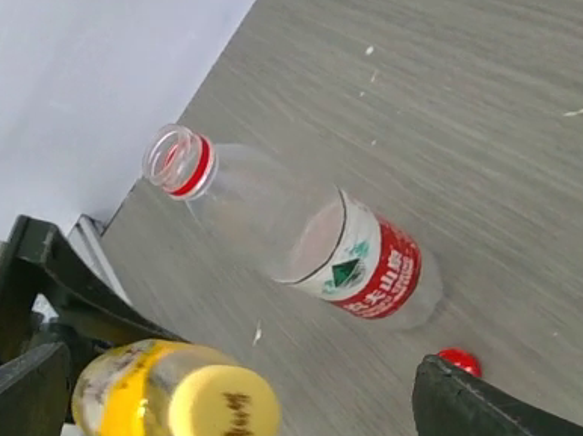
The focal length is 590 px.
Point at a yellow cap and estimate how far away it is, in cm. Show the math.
Pixel: (224, 409)
Edge pixels: (169, 416), (280, 416)
Span in pixels = 280 - 169 = 111 px
True span: about 3.3 cm
Depth = focal length * true span / span in pixels = 590 * 3.3 / 111 = 17.5 cm
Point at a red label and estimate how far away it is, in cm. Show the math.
Pixel: (391, 284)
Edge pixels: (363, 317), (405, 236)
Span in pixels = sqrt((405 - 363)^2 + (317 - 236)^2) = 91 px
True span: about 5.6 cm
Depth = focal length * true span / span in pixels = 590 * 5.6 / 91 = 36.3 cm
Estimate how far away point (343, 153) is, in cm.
50.4
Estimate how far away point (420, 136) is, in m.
0.453
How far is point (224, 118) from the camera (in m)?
0.642
